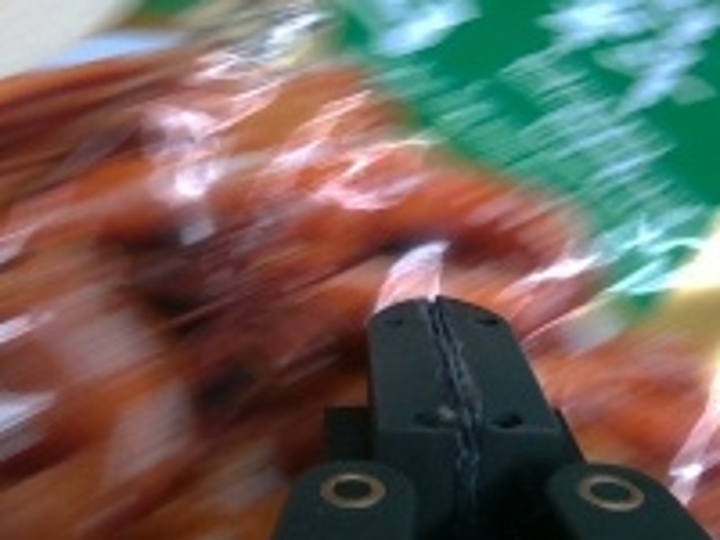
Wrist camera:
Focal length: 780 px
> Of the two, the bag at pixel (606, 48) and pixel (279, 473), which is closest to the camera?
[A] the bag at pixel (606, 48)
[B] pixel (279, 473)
[B] pixel (279, 473)
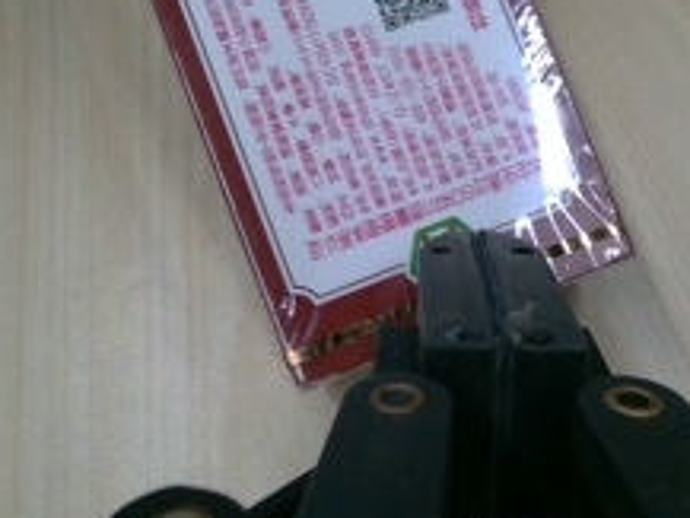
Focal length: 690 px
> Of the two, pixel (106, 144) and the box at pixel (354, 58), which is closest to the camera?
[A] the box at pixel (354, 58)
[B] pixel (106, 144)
[A] the box at pixel (354, 58)
